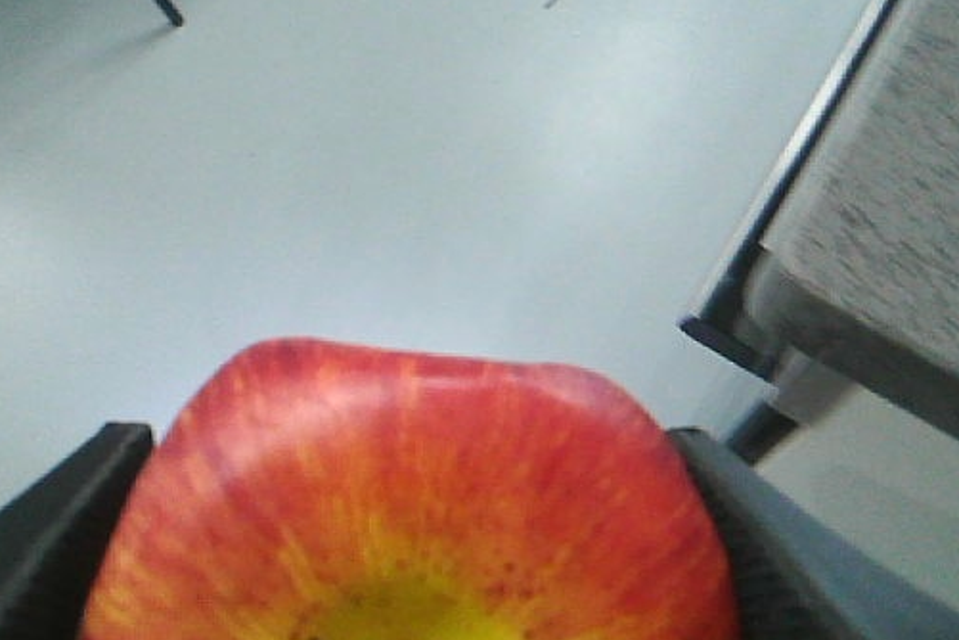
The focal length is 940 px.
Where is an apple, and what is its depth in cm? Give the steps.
Pixel: (376, 547)
Edge pixels: (111, 543), (720, 543)
Size in the image = 720 - 111 = 609 px
Real size ≈ 5.9 cm
Distance = focal length · real size / size in the image = 940 · 5.9 / 609 = 9.1 cm
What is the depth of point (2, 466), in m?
1.154
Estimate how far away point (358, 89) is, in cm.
132.6
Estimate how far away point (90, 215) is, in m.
1.275
